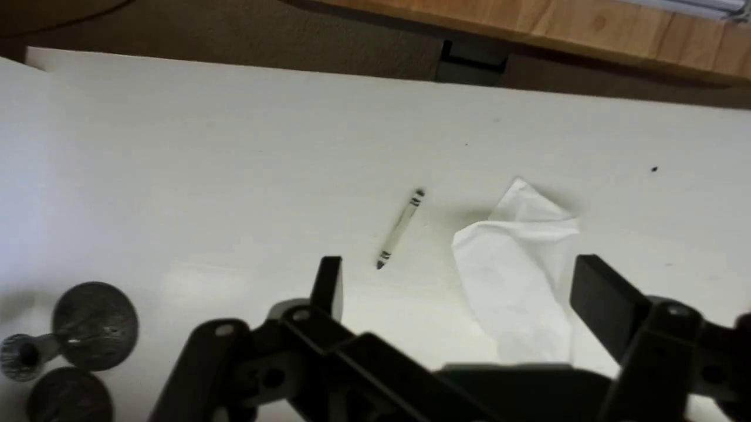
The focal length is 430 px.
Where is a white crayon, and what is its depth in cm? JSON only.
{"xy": [398, 230], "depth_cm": 43.6}
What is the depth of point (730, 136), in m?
0.409
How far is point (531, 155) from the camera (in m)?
0.422
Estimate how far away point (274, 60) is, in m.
1.188
